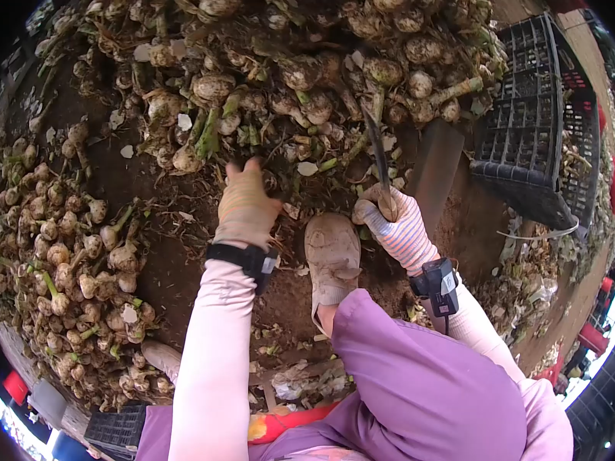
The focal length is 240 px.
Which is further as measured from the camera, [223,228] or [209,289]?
[223,228]

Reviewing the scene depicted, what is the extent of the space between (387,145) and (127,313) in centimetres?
57.8

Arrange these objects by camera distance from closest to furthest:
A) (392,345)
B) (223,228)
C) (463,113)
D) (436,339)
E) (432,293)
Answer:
(436,339) → (392,345) → (432,293) → (223,228) → (463,113)

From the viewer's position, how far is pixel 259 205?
0.290 metres

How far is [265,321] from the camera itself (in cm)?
46.5

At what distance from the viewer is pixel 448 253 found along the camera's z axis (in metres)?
0.451

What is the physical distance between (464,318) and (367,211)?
192 millimetres

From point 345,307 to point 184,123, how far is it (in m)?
0.353

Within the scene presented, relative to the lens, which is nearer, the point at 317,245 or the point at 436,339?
the point at 436,339

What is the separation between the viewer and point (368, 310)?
0.256 m

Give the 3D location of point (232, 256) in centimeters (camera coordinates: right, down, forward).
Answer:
(-8.4, 2.8, 25.3)

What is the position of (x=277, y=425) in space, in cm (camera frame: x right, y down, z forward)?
(-5.9, 36.7, 33.0)

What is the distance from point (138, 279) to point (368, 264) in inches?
19.03

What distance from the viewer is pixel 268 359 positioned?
1.659 ft

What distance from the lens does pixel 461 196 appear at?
16.42 inches

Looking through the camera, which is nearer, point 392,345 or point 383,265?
point 392,345

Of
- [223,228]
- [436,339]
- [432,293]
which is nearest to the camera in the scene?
[436,339]

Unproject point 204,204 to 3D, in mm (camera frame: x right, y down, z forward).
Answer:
(-183, -48, 389)

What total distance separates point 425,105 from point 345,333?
1.209 feet

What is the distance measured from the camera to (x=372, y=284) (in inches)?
18.16

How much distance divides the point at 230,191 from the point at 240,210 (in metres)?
0.034

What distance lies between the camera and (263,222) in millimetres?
283

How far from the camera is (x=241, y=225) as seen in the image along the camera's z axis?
270mm
